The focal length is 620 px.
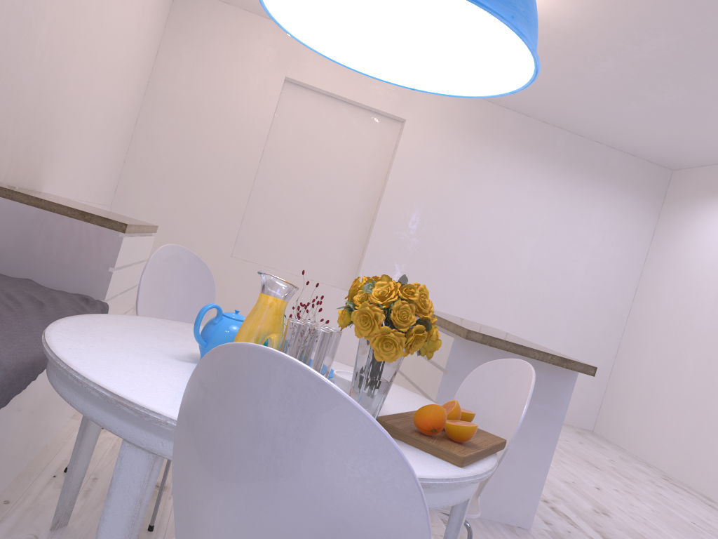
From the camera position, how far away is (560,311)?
653cm

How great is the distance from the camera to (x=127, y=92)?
5037 millimetres

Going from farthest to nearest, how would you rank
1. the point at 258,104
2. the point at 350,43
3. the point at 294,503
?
the point at 258,104 > the point at 350,43 > the point at 294,503

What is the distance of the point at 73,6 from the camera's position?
335cm

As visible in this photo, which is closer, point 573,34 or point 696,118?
point 573,34

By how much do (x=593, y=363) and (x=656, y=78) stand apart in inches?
125

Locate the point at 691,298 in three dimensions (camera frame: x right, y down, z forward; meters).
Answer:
(3.13, 0.27, 5.86)

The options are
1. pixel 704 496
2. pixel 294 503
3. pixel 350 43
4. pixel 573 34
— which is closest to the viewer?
pixel 294 503

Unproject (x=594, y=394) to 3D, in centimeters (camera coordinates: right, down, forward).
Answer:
(252, 134, 666)

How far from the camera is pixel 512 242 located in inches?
251

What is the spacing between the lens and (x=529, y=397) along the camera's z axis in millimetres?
1638

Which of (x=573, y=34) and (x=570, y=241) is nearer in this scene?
(x=573, y=34)

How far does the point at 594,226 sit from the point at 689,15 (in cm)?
314

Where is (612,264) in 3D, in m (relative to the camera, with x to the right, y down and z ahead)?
(2.69, -0.06, 6.61)

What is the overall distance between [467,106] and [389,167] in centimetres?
99

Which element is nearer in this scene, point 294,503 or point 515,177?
point 294,503

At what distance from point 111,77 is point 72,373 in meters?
3.86

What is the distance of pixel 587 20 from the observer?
13.3ft

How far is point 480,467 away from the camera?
1339mm

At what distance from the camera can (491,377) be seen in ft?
6.36

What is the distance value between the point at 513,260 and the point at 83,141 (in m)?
4.16

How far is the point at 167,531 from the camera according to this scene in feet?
6.38

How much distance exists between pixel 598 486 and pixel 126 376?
3.91 m
